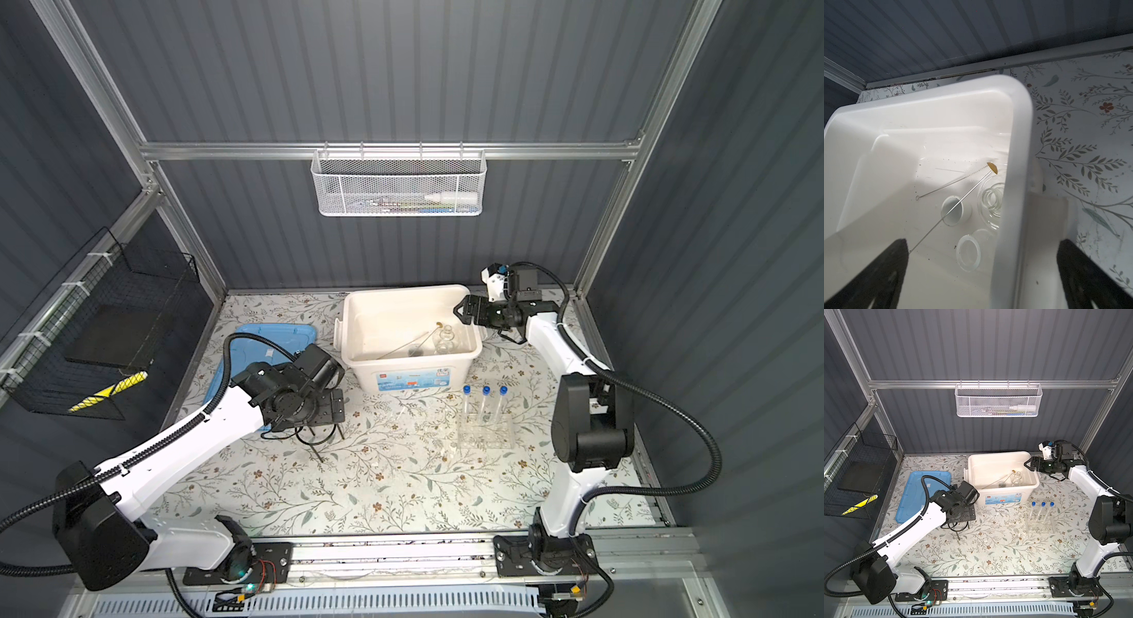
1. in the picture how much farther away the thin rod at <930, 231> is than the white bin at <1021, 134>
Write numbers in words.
twenty-four centimetres
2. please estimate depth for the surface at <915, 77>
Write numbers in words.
fifty-three centimetres
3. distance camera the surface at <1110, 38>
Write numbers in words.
twenty-six centimetres
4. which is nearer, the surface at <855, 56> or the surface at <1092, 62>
the surface at <1092, 62>
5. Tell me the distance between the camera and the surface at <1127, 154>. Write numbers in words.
twenty-one centimetres
